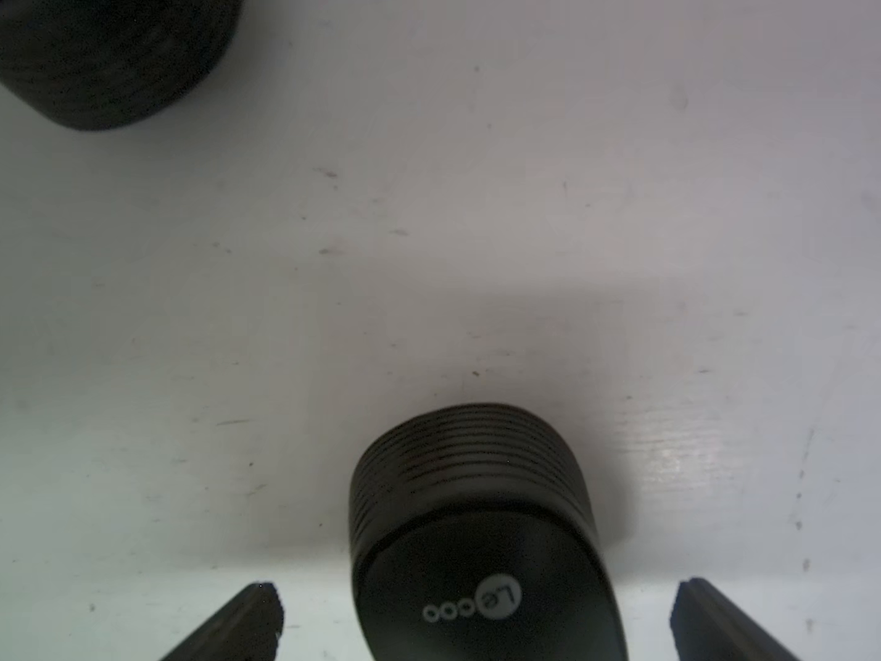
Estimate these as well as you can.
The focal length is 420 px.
**Question:** What movement along the gripper's own three axes takes its tips to the small black plastic computer mouse?
**Answer:** 1 mm right, 11 mm up, 7 mm back

